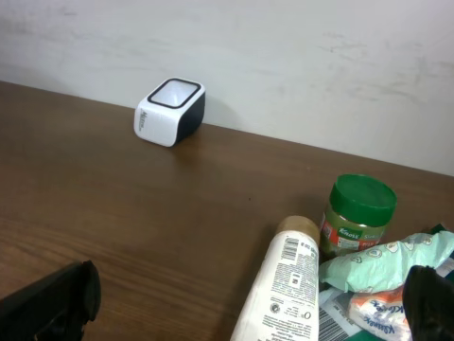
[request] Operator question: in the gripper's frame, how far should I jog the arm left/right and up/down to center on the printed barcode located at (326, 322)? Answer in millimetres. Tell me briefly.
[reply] You'd move 71 millimetres to the right and 157 millimetres down.
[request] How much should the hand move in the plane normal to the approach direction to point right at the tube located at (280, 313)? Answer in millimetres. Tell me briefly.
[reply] Go 28 millimetres to the right and 130 millimetres down.
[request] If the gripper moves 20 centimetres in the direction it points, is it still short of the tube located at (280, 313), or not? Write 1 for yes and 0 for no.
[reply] 0
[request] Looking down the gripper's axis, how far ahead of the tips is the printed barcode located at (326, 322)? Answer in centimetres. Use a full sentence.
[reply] The forward distance from the fingertips along the tool axis to the printed barcode located at (326, 322) is 11.3 centimetres.
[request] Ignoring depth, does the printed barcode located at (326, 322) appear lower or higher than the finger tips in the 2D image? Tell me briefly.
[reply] The printed barcode located at (326, 322) is lower in the 2D image.
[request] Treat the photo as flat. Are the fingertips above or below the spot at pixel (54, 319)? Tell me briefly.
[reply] The fingertips appear above the spot at pixel (54, 319) in the photo.
